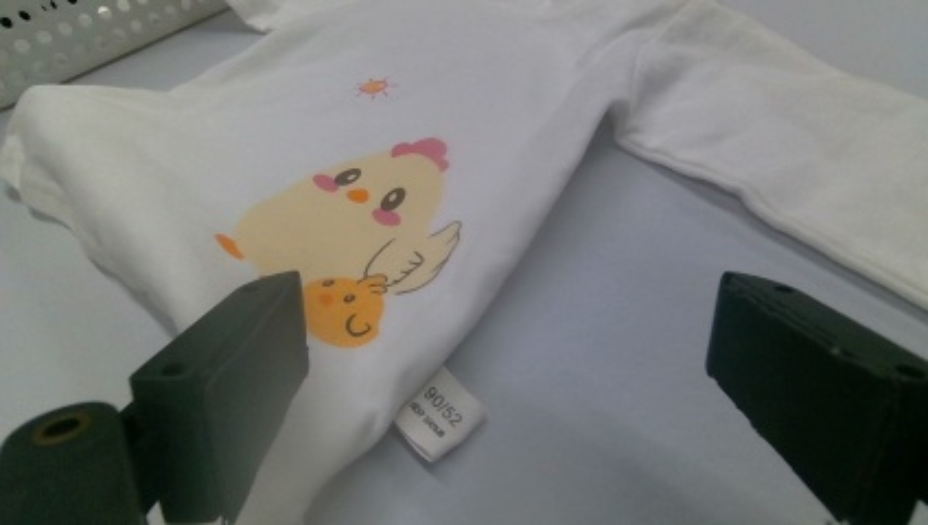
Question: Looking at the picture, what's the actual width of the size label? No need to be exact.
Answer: roughly 2cm

